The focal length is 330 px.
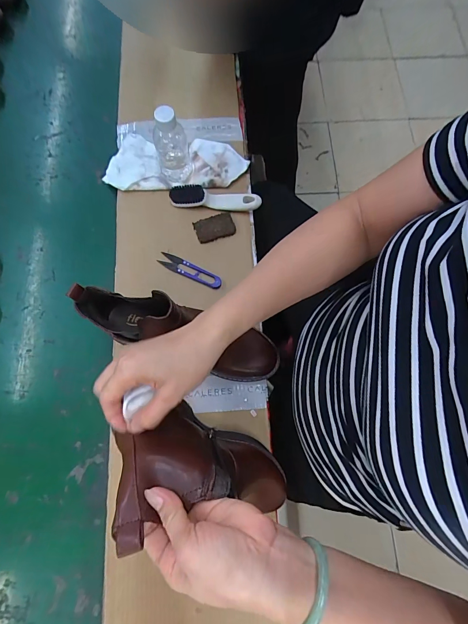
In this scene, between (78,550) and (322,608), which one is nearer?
(322,608)

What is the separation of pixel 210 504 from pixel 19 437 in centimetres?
43.5

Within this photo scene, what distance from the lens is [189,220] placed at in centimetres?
59.1

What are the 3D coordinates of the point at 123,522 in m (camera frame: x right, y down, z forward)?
(-0.085, 0.162, 0.250)

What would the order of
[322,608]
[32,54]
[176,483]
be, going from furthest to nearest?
[32,54] → [176,483] → [322,608]

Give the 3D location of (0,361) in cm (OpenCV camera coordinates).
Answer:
(-40.2, 8.6, 56.2)

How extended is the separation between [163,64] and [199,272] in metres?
0.490

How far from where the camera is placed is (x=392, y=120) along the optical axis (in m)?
1.608

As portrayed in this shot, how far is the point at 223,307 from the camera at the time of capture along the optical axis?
0.994 ft

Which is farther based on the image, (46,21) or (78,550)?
(46,21)

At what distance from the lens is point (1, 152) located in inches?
26.69

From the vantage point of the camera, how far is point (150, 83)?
0.791m

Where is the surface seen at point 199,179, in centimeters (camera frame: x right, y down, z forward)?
(-6.5, -24.5, 60.3)

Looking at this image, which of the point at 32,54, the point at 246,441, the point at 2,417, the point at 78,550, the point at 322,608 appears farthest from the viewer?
the point at 32,54

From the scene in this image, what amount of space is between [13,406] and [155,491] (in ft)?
1.374

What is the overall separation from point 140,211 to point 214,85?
0.417 metres

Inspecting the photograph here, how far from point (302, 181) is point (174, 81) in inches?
31.01

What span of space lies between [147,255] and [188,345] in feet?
1.097

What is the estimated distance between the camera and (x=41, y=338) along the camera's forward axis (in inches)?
22.44

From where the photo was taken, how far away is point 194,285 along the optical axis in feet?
1.865

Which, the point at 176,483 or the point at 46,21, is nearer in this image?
the point at 176,483

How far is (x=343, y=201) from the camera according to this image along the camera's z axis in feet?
1.129

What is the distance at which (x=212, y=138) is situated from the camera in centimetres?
63.1
